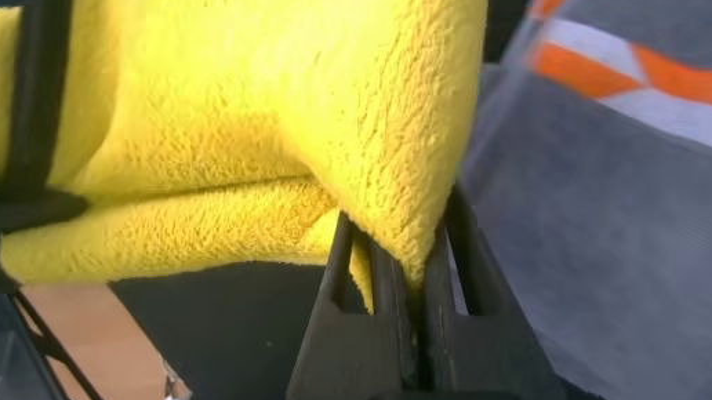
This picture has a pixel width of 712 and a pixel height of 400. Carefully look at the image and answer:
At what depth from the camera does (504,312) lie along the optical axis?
79 mm

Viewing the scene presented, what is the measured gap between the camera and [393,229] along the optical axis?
91mm

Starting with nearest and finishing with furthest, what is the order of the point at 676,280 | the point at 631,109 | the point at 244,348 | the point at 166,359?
the point at 676,280
the point at 631,109
the point at 244,348
the point at 166,359

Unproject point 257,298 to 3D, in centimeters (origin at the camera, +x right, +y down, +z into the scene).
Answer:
(-7.2, 7.2, 32.9)

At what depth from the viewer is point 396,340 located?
76 mm

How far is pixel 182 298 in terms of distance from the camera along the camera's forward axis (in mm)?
362

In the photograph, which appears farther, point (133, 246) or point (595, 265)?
point (595, 265)

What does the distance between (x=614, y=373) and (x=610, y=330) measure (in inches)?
0.70

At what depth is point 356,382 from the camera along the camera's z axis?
72 mm

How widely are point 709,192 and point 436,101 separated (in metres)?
0.17

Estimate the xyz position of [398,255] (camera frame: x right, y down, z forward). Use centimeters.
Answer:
(0.9, 1.1, 9.0)

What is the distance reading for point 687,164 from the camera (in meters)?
0.20

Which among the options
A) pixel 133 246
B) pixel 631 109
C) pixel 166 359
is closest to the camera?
pixel 133 246

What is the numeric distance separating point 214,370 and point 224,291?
0.192 feet

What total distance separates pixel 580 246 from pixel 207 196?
0.550ft

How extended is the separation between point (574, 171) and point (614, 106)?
37 millimetres

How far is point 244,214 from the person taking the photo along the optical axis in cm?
14.1

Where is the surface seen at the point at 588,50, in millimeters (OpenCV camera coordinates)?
(119, -76, 224)

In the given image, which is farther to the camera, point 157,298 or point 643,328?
point 157,298

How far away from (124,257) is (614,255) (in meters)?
0.20

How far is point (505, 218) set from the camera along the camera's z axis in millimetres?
227

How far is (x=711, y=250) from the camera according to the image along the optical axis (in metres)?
0.19
